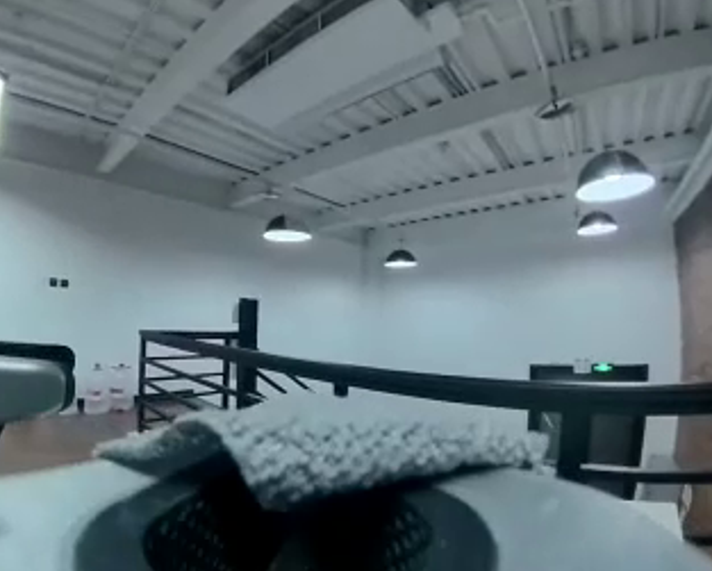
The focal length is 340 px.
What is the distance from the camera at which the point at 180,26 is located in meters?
1.748

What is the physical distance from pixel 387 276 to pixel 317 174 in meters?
3.599

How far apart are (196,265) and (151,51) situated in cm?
292.7

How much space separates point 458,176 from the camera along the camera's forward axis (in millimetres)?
4736

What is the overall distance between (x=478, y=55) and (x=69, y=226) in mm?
4399

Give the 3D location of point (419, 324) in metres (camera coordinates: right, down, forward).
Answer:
(1.223, 0.745, 6.676)

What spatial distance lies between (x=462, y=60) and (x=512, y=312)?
14.746ft

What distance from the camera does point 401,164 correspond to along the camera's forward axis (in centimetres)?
432.6

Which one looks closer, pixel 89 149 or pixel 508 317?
pixel 89 149

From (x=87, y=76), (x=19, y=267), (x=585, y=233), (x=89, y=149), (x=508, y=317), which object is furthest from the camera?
(x=508, y=317)

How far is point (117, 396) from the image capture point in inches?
133.90

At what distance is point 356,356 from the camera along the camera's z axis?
7109 mm

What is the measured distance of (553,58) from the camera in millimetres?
2236

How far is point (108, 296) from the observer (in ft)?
11.213

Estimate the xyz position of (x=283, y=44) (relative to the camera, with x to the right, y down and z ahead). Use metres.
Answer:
(-0.423, -1.538, 1.851)

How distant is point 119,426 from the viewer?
2974 mm

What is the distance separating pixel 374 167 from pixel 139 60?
3.048 metres

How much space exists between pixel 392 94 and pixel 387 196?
2707 mm

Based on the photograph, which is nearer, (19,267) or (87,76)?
(87,76)

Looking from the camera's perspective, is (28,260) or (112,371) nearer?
(28,260)

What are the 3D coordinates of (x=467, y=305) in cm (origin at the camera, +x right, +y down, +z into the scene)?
(201.0, 38.2, 622.8)

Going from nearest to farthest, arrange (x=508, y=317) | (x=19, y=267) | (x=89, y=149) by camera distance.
1. (x=19, y=267)
2. (x=89, y=149)
3. (x=508, y=317)

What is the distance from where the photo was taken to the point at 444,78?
2.560 m
